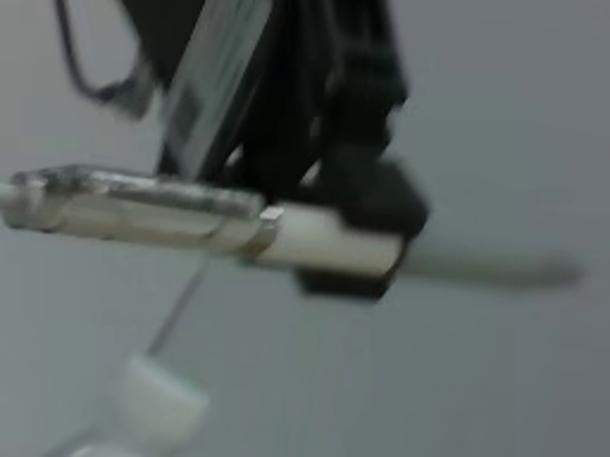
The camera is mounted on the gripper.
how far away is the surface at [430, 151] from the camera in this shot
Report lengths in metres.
0.818

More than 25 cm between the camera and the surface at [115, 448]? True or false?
true

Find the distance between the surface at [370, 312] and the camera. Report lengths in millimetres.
794

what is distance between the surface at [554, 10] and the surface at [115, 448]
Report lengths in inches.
16.5

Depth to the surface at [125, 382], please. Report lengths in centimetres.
47.4

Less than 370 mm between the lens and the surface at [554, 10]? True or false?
false

